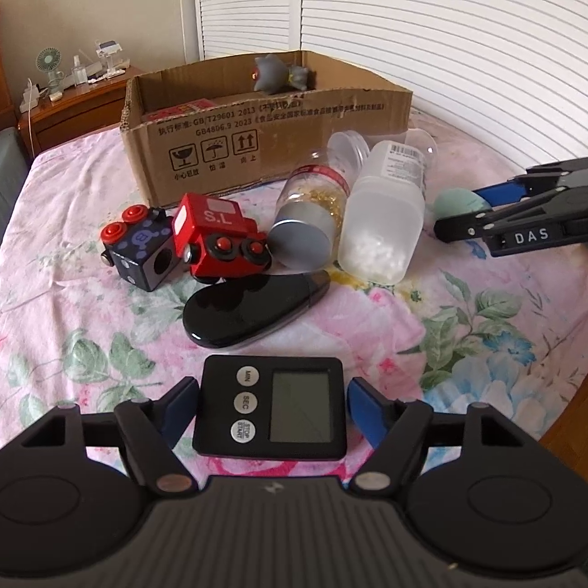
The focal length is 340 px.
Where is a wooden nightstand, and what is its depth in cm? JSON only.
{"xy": [87, 109], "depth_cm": 83.7}
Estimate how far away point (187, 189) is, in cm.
24.9
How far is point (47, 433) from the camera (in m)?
0.071
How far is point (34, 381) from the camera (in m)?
0.163
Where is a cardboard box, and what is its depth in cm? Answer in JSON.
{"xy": [250, 139], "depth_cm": 23.5}
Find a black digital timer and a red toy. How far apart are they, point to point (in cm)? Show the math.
Black digital timer: pixel (258, 407), depth ≈ 13.2 cm
Red toy: pixel (220, 244), depth ≈ 17.3 cm
Difference in the image plane ≈ 7.6 cm
Depth difference = 17.3 - 13.2 = 4.1 cm
Distance = sqrt(difference in the image plane^2 + depth difference^2) = sqrt(7.6^2 + 4.1^2) = 8.6 cm
